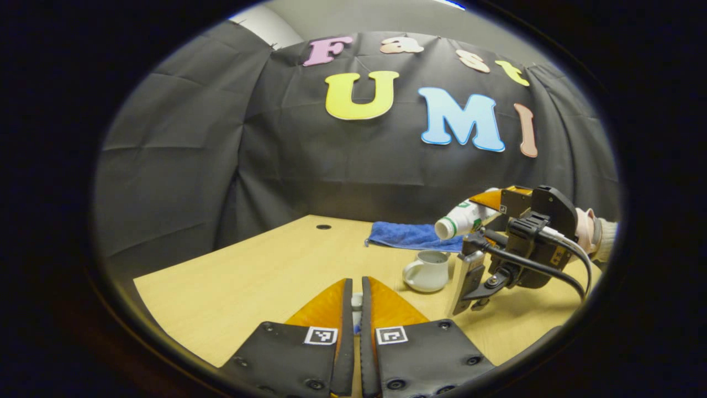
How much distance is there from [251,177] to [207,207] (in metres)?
0.297

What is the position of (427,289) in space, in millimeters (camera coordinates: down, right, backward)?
(186, 132, -283)

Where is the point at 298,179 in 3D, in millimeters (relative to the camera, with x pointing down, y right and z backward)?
(-127, -283, -816)

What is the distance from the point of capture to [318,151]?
2.517 feet

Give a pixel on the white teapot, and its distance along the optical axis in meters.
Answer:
[426,271], 0.283 meters

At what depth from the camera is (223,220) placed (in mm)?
729

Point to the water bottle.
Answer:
[459,220]

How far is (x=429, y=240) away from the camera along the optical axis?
524mm

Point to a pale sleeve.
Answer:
(605,237)

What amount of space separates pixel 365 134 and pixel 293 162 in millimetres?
369

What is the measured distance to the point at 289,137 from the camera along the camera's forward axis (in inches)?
30.33

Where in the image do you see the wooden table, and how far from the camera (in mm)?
(265, 265), 355 mm

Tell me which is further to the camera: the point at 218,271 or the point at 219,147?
the point at 219,147

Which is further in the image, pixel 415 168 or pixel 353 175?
pixel 353 175

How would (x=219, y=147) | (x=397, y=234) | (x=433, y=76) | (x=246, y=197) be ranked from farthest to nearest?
(x=246, y=197)
(x=219, y=147)
(x=433, y=76)
(x=397, y=234)

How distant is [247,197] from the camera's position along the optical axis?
32.19 inches

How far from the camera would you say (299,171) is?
0.804 metres

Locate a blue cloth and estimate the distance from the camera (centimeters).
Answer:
(411, 235), 55.3 centimeters

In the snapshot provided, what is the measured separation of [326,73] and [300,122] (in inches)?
14.38

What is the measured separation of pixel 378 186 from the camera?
2.468ft

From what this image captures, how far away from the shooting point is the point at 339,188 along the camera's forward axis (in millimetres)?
793

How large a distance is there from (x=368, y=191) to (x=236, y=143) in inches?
30.11
